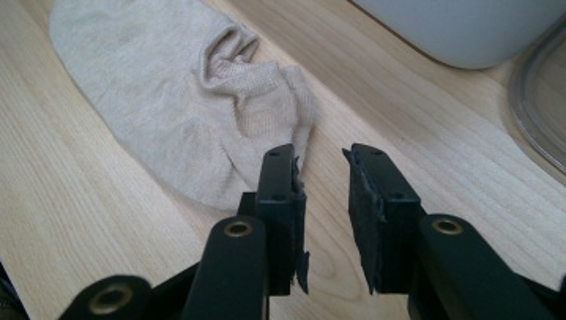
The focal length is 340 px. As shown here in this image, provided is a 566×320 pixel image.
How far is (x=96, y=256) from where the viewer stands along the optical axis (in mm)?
166

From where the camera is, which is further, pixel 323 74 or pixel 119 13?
pixel 119 13

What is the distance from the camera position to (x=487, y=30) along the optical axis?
126 mm

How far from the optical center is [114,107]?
18.7 cm

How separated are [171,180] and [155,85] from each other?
0.183ft

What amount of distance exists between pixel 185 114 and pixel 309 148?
0.223 ft

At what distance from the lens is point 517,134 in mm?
148

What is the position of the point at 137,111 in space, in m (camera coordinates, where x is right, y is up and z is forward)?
(-0.077, 0.026, 0.184)

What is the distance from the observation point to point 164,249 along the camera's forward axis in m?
0.161

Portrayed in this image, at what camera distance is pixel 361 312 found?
14.0 cm

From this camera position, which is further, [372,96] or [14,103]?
[14,103]

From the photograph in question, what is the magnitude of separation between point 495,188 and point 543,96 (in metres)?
0.049

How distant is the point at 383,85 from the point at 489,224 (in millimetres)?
77

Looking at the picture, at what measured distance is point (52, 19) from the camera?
8.43 inches

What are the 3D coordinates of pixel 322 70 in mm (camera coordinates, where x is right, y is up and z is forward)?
(20, 46, 174)

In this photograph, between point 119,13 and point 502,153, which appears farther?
point 119,13

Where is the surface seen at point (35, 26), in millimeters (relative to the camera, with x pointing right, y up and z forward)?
(-155, 84, 216)

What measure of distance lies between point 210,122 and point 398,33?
0.349 feet

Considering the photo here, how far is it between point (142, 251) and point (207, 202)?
3.7 cm

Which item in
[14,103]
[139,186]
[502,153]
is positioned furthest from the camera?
[14,103]

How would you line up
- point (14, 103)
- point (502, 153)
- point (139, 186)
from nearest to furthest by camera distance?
point (502, 153) → point (139, 186) → point (14, 103)

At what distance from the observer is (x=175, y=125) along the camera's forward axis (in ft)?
0.583

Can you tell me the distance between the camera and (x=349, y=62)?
0.173 metres
